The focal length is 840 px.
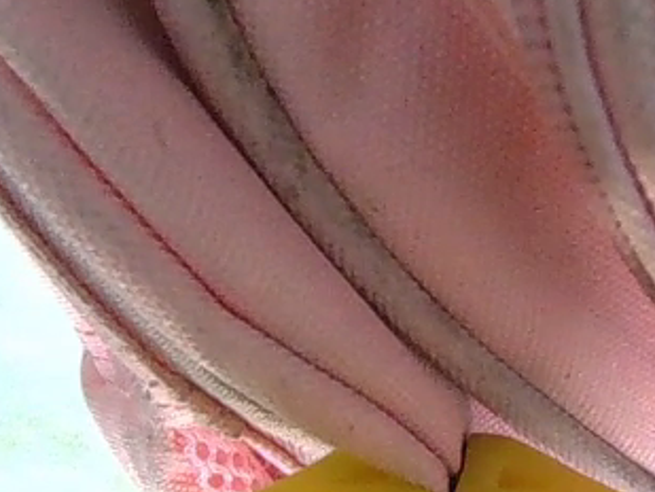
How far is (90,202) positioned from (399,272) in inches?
1.30

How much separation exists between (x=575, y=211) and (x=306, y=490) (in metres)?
0.043

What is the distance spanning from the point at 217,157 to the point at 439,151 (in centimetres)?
2.4

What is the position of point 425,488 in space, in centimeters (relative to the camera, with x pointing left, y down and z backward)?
(-0.9, 2.2, -7.9)

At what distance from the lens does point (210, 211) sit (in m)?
0.083

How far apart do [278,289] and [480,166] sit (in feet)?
0.086

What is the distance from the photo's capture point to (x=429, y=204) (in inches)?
3.59

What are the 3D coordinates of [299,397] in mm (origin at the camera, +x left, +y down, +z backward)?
(2, 15, -84)

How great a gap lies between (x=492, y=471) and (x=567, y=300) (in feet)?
0.084

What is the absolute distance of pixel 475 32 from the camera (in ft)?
0.285

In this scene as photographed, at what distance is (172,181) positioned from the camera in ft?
0.268

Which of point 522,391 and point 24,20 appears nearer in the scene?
point 24,20

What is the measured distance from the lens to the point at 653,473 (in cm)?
11.0

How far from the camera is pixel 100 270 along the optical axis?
0.083 metres

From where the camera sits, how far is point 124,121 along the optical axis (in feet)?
0.265

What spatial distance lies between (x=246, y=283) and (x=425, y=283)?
0.069 ft

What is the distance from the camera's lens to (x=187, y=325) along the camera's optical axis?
8.3cm

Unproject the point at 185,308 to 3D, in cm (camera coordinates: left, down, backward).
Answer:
(1.3, 0.6, -8.3)

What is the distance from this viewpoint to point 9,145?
0.263 ft
